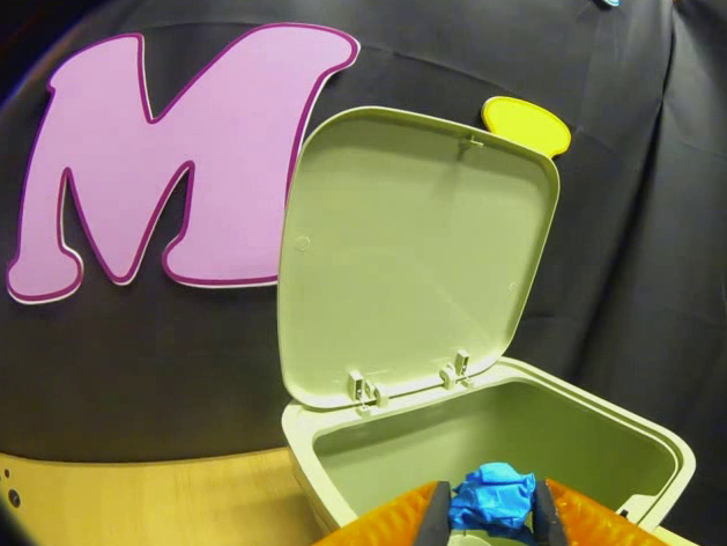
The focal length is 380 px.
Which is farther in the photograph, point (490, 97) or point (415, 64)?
point (490, 97)

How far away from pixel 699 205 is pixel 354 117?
66.6 cm

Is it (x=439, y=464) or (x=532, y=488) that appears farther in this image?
(x=439, y=464)

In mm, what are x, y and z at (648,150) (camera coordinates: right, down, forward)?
(531, -310, 545)

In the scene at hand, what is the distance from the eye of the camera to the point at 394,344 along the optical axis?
243 mm

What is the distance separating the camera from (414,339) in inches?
9.82

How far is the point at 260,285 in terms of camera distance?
1.273 ft

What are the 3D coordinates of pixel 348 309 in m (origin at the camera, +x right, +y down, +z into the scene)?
(-0.009, 0.024, 0.220)

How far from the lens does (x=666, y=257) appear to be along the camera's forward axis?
0.520 meters

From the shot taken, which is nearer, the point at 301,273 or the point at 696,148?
the point at 301,273

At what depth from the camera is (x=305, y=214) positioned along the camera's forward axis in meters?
0.189

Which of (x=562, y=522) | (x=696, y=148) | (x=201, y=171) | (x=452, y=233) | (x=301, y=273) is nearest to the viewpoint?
(x=562, y=522)

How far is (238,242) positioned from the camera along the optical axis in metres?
0.364

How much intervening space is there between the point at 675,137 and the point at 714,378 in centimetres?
56.0

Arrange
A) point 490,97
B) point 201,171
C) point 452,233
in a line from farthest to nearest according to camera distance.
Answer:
point 490,97 > point 201,171 > point 452,233

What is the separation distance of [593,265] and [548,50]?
43.8 cm

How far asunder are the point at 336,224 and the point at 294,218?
0.024 meters

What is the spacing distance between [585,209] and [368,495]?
0.567 metres

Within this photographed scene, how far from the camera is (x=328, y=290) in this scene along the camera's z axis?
0.210m

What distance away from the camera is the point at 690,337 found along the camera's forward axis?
0.466 meters

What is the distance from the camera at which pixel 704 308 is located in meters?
0.446

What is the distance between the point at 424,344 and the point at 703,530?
32.59 inches

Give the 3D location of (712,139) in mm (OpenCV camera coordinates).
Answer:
(611, -337, 430)
